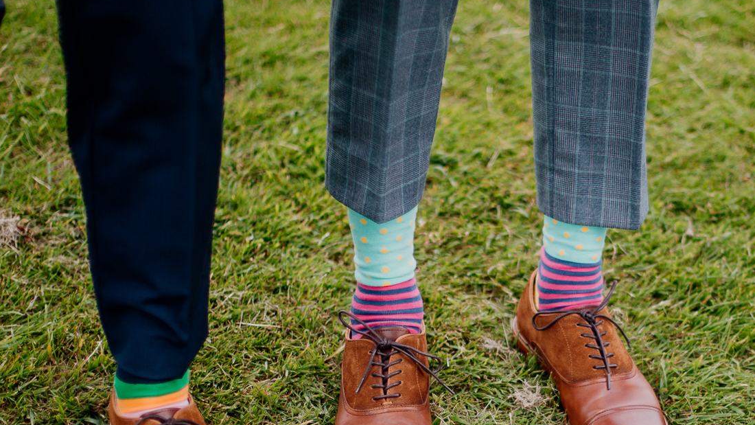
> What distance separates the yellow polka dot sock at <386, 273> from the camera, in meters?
about 1.07 meters
